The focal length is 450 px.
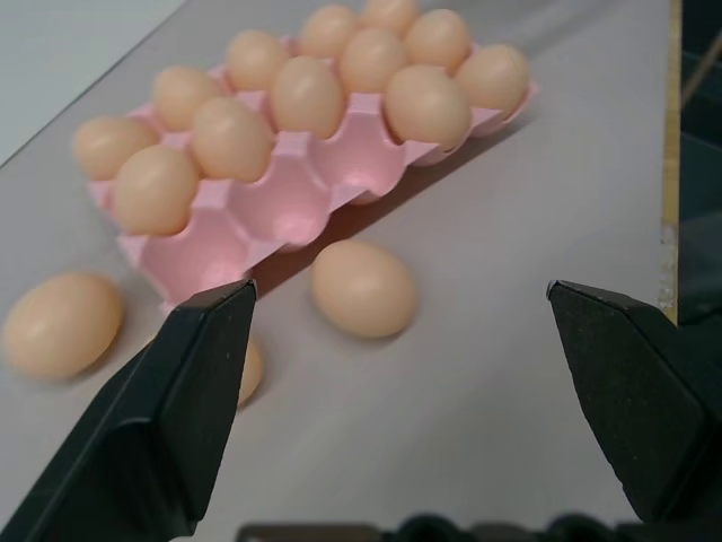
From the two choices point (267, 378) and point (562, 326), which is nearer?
point (562, 326)

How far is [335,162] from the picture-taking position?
0.228 meters

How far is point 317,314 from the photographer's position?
20.6 cm

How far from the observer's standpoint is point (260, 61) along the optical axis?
0.245 metres

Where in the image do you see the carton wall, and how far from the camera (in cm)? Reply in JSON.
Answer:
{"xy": [352, 167], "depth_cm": 23.2}

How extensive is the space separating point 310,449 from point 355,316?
0.179ft

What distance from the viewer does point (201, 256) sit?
205 millimetres

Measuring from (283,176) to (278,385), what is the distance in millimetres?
99

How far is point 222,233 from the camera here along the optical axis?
0.206 metres

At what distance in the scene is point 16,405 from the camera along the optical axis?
189 millimetres

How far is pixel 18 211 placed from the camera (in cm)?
25.4

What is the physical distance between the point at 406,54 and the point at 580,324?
0.676ft

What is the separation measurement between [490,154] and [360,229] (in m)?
0.093

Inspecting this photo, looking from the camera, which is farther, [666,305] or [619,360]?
[666,305]

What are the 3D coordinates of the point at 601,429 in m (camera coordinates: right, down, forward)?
(0.046, 0.030, 0.083)

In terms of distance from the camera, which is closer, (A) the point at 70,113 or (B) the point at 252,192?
(B) the point at 252,192

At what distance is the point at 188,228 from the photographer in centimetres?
20.5

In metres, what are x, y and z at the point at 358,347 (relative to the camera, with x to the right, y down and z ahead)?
(-0.001, 0.032, 0.195)
